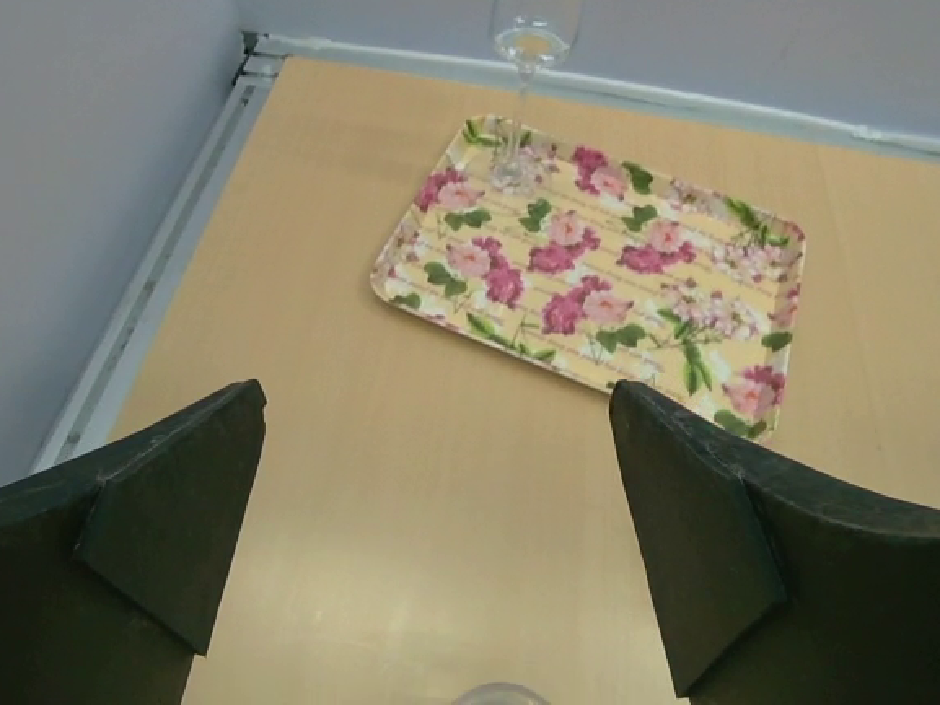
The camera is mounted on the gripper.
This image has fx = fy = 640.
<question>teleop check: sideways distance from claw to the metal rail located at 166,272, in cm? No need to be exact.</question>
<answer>22 cm to the left</answer>
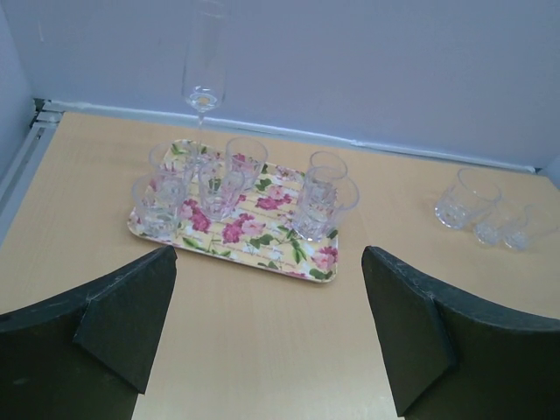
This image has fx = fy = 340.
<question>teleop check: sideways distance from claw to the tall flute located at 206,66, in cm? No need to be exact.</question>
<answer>9 cm to the left</answer>
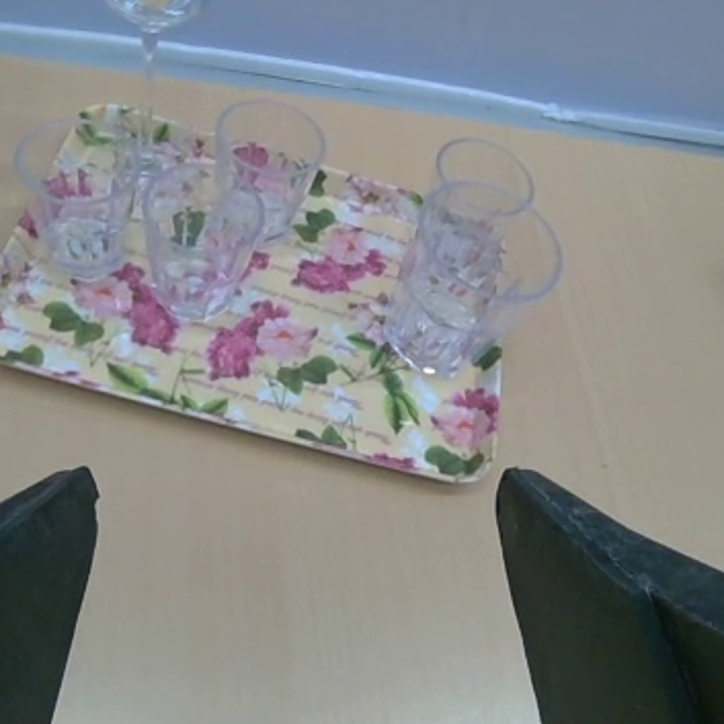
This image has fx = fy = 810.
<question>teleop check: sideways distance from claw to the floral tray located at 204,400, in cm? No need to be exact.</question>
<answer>6 cm to the left</answer>
